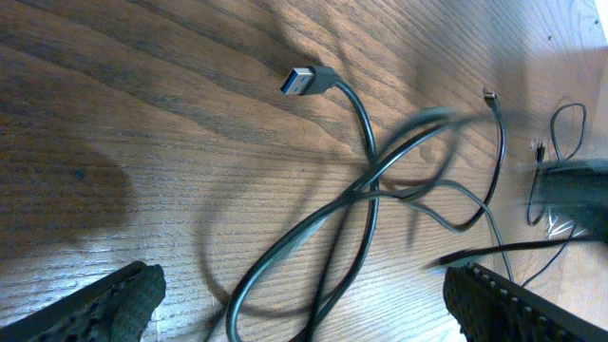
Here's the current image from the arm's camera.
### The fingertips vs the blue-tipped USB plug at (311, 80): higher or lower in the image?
lower

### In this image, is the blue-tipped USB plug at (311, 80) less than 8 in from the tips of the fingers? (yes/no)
yes

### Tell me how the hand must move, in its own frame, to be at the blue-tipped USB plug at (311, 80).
right 0.1 in; up 1.8 in; forward 3.1 in

